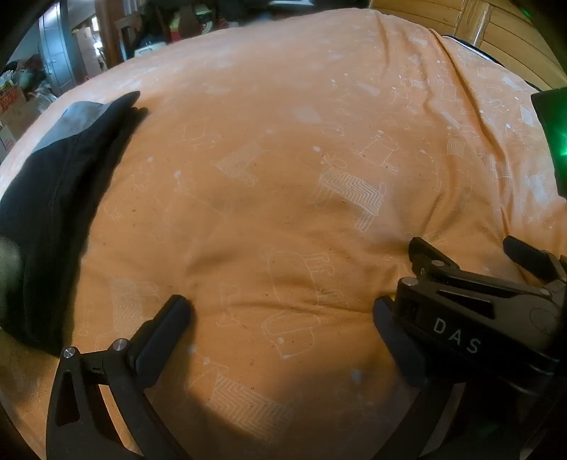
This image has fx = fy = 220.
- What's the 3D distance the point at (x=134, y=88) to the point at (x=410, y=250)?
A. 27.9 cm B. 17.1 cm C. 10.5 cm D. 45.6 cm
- D
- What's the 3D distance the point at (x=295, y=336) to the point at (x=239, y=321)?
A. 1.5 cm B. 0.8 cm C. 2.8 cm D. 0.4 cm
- C
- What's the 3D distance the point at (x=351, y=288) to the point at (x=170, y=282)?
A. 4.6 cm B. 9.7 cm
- B
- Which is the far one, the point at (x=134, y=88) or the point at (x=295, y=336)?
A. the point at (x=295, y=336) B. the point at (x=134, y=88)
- B
